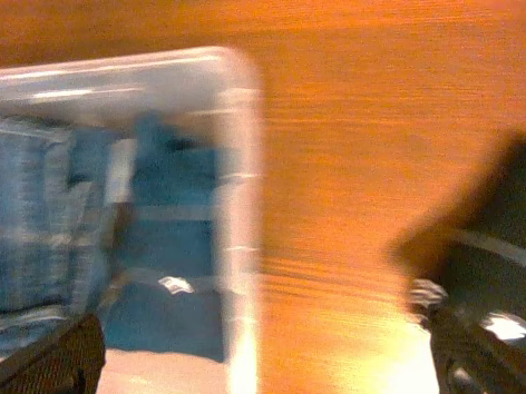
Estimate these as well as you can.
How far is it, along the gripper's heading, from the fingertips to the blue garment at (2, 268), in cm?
Around 19.9 cm to go.
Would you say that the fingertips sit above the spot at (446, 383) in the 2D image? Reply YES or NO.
YES.
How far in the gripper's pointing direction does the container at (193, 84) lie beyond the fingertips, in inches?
9.4 in along the approach axis.
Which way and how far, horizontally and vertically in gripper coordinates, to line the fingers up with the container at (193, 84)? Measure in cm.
To center the container at (193, 84) on the tool axis, the gripper moves 4.9 cm left and 3.4 cm up.
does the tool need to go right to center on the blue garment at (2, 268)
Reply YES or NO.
NO.
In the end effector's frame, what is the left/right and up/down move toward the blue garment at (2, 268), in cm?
Move the gripper 22.9 cm left and 12.4 cm down.
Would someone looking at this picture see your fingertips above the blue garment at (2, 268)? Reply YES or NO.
NO.
